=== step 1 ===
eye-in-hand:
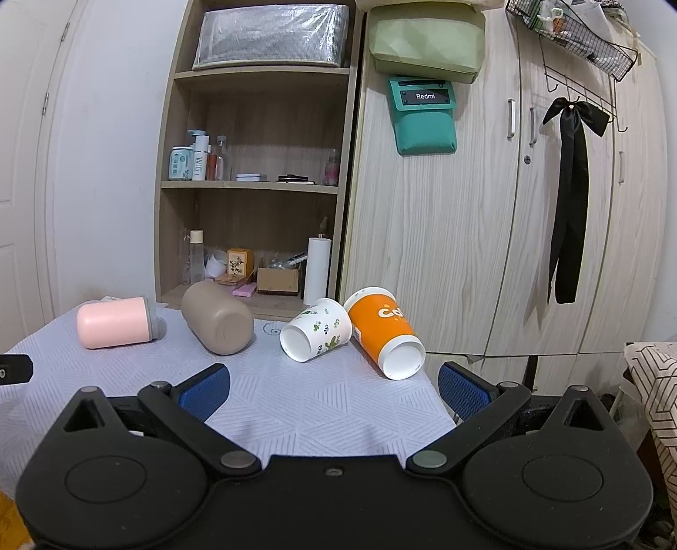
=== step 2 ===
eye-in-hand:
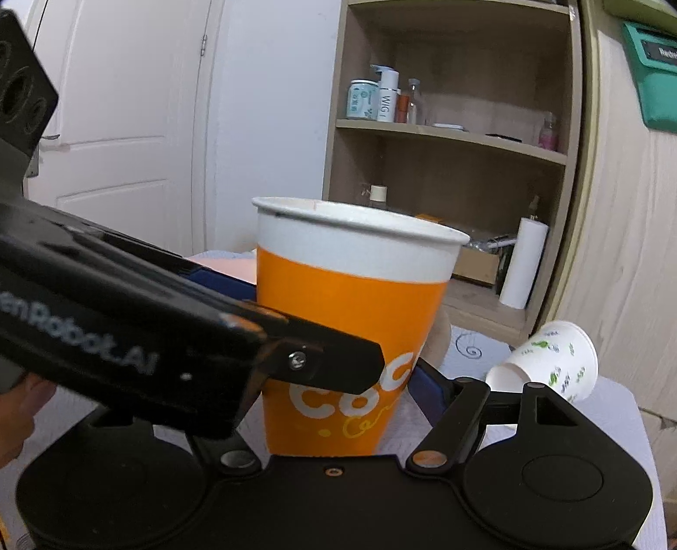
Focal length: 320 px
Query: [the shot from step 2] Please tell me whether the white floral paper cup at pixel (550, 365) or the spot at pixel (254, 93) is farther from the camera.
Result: spot at pixel (254, 93)
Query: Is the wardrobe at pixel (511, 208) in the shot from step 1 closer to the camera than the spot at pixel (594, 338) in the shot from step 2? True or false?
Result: False.
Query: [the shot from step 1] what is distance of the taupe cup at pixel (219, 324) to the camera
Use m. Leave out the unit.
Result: 0.379
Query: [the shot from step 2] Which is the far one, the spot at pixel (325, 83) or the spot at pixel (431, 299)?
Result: spot at pixel (325, 83)
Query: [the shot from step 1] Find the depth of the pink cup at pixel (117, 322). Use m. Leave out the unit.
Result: 0.352
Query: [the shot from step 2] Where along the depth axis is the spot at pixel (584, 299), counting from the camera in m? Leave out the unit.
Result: 0.412
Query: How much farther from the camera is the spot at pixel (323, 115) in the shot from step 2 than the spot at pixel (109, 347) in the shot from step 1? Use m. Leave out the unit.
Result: 0.686
